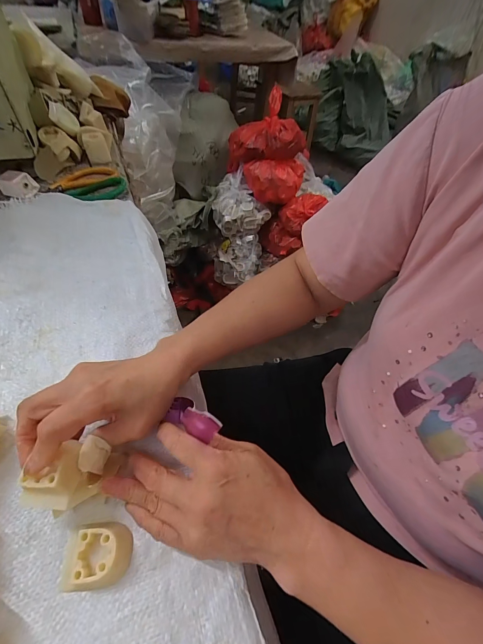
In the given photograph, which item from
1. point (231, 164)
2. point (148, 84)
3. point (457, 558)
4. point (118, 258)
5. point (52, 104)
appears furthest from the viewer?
point (231, 164)

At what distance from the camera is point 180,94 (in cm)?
119.7

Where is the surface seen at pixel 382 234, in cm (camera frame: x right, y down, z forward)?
(11.5, -7.1, 24.6)

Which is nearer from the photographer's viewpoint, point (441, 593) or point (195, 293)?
point (441, 593)

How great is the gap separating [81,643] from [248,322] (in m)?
0.26

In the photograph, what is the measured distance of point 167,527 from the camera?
8.47 inches

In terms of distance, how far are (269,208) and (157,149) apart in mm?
439

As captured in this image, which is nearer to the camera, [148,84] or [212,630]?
[212,630]

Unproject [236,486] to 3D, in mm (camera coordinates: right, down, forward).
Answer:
(-4, 113, 206)

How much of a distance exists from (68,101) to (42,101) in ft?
0.25

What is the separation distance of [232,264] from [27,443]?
0.99 meters

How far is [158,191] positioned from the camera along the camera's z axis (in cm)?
102.0

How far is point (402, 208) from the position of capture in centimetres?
22.8

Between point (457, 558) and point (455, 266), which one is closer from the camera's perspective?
point (455, 266)

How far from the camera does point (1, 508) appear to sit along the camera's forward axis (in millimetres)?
236

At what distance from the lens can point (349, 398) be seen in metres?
0.31

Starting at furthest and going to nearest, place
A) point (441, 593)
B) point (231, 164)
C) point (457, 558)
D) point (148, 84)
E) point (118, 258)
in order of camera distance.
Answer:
1. point (231, 164)
2. point (148, 84)
3. point (118, 258)
4. point (457, 558)
5. point (441, 593)

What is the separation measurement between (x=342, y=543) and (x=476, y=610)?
0.08m

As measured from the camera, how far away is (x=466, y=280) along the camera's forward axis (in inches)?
7.85

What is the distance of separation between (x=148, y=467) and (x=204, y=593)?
95mm

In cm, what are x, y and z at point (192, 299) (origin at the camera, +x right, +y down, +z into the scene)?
(-20.7, -9.4, 128.6)

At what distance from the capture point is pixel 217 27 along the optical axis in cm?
127.6

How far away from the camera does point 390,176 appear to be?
23.5 centimetres
